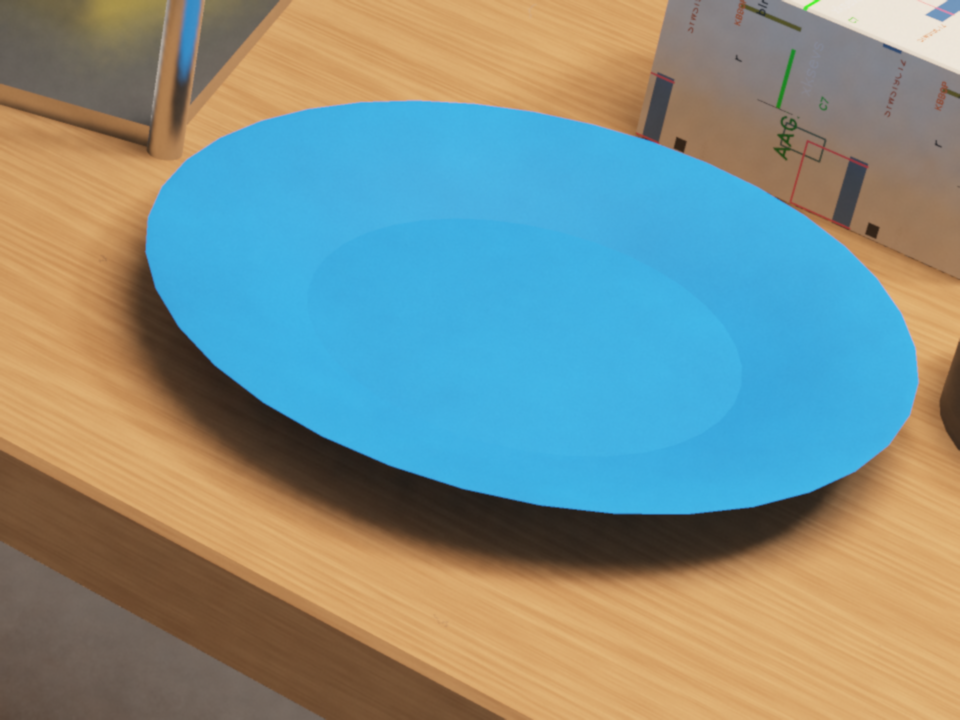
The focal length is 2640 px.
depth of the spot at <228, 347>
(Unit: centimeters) roughly 67.0 centimetres
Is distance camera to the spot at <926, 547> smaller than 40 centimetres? nope
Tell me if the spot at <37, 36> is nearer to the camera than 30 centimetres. nope
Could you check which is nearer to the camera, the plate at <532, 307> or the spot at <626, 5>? the plate at <532, 307>
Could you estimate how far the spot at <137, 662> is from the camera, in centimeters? roughly 172.2 centimetres
